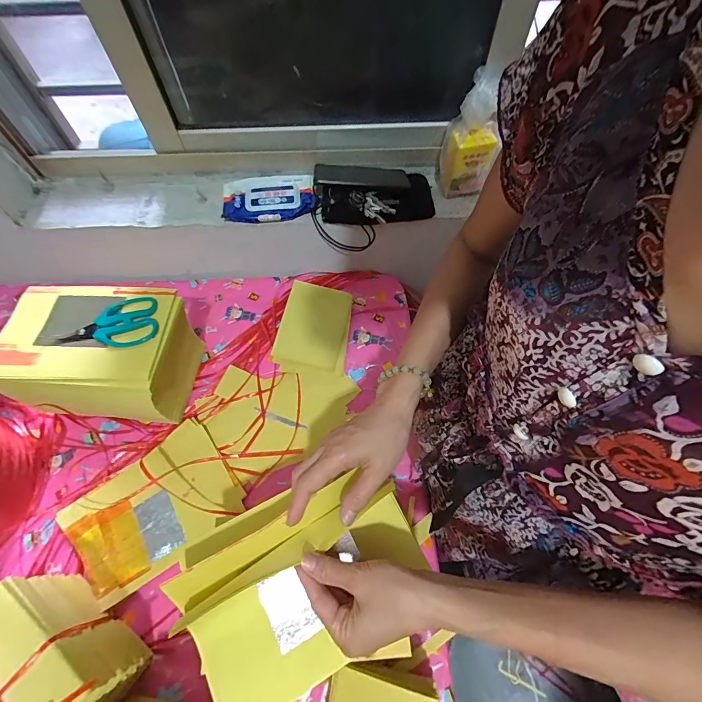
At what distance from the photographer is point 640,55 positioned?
6.96 inches

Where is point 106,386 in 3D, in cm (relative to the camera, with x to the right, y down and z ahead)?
(-33.1, 4.7, 49.9)

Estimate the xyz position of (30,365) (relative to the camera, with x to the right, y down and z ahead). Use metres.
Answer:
(-0.438, 0.020, 0.504)

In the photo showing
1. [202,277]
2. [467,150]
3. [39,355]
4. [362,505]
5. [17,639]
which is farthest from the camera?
[202,277]

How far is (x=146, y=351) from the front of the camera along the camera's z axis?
1.693 ft

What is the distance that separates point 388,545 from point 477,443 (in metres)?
0.142

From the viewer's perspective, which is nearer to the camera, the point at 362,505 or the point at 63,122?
the point at 362,505

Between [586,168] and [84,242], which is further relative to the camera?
[84,242]

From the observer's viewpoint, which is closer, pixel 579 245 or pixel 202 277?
pixel 579 245

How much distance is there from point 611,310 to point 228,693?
1.383ft

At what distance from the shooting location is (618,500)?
0.216 meters

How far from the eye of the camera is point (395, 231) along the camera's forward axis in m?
0.652

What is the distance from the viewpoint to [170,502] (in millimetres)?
566

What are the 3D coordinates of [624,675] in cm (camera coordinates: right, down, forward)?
(18.7, 22.1, 25.1)

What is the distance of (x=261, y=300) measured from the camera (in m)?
0.742

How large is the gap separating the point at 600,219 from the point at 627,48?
3.21 inches

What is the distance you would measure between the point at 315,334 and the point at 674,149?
541mm

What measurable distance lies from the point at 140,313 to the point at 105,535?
33.2 cm

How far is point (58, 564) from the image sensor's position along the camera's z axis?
537mm

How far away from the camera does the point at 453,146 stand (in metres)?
0.590

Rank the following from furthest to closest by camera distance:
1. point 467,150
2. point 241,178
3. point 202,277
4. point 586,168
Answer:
point 202,277
point 241,178
point 467,150
point 586,168

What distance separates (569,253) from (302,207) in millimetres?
531

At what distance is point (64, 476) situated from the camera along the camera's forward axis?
1.930 feet
